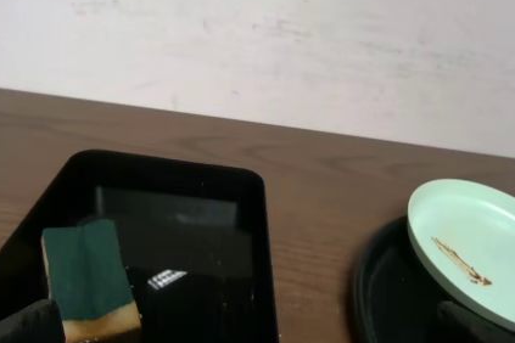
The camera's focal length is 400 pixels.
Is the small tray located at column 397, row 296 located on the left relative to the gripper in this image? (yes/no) No
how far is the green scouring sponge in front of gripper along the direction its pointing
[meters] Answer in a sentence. It's 0.154m.
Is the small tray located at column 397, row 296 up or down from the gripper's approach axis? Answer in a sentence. It's down.
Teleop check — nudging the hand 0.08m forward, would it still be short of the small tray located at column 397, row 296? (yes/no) Yes
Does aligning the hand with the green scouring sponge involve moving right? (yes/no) No
